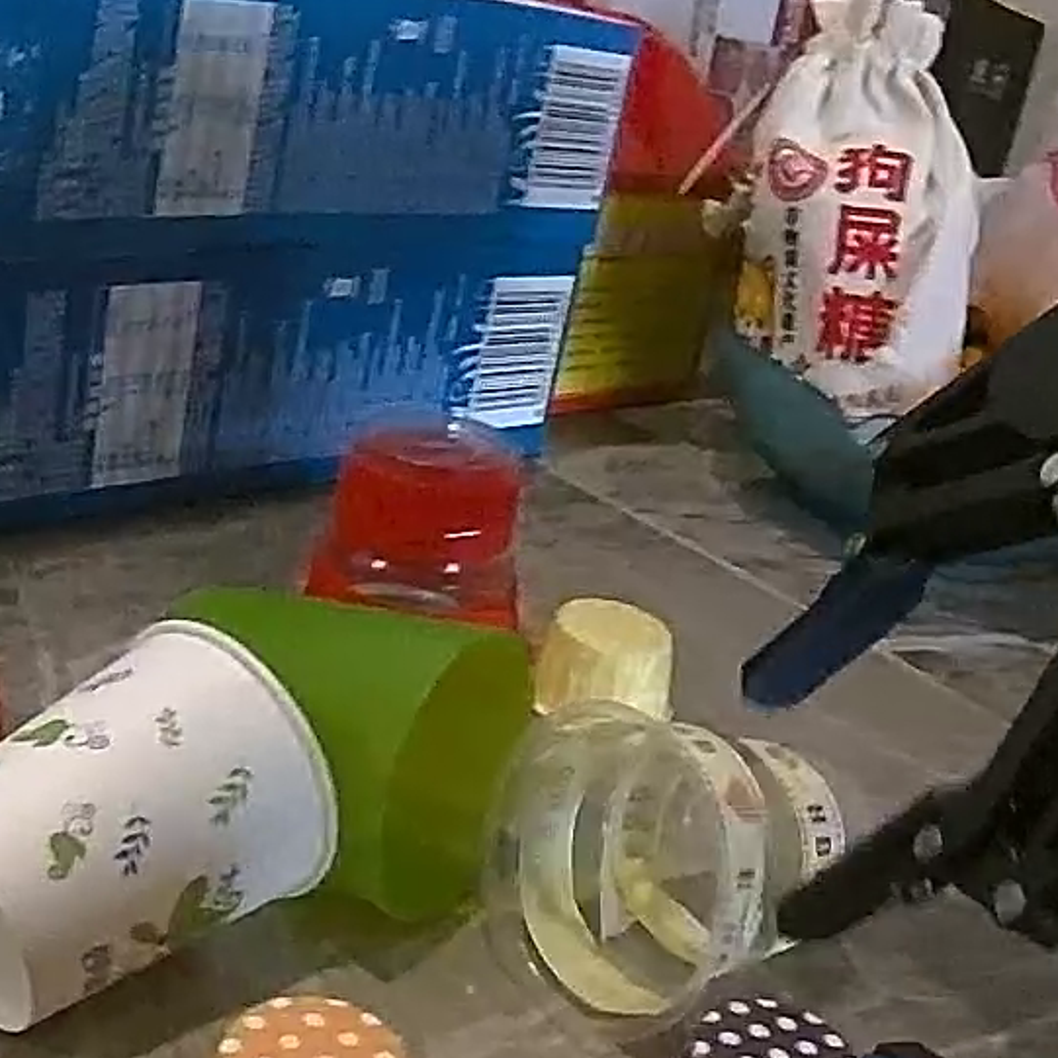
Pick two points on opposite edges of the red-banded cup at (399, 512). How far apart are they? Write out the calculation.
Actual size: about 5.8 cm
Opposite edges: (332, 500), (518, 535)
Apparent size = sqrt((518 - 332)^2 + (535 - 500)^2) = 189 px
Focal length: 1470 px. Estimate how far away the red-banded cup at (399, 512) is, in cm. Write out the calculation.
Distance = focal length * actual size / apparent size = 1470 * 5.8 / 189 = 45.1 cm
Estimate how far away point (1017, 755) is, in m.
0.261
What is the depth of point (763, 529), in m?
0.618
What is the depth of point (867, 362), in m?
0.555
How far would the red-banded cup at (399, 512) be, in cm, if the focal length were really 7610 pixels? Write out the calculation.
Distance = focal length * actual size / apparent size = 7610 * 5.8 / 189 = 233.5 cm
